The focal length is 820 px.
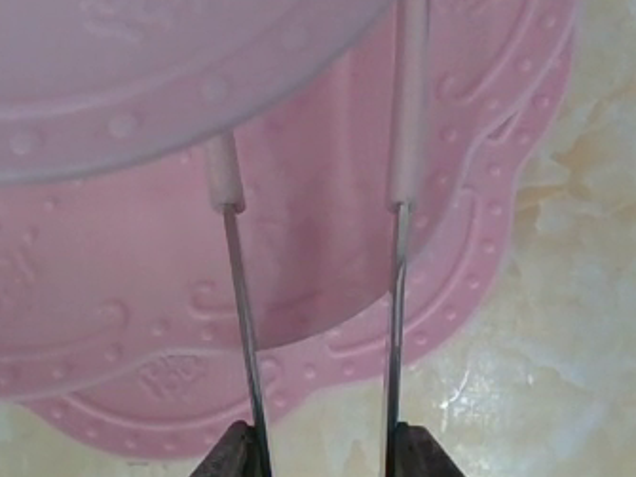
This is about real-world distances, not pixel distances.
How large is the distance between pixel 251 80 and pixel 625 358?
0.24m

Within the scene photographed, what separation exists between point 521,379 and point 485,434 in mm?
23

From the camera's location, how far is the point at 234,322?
0.530 ft

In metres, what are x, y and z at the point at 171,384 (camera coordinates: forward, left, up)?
(0.266, 0.047, -0.048)

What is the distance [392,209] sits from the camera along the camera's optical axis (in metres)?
0.17

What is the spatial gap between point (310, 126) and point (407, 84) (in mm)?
21

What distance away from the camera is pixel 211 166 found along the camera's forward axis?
16.1 centimetres

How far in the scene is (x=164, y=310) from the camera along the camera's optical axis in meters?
0.16

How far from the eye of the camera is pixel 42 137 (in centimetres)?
7.0

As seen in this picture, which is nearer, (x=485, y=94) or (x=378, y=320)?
(x=485, y=94)

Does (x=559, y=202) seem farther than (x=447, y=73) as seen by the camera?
Yes

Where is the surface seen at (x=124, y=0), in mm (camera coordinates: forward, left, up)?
(74, 17, 20)

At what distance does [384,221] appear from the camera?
0.555ft

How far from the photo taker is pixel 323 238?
0.556ft

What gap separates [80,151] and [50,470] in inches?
9.30

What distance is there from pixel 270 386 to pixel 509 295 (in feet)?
0.29

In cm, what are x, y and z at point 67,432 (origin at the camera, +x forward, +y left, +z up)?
(26.4, 8.1, -6.3)

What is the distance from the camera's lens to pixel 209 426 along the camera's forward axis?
0.866ft

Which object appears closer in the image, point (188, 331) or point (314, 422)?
point (188, 331)

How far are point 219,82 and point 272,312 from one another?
0.10 m

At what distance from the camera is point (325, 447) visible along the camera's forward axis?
279 mm
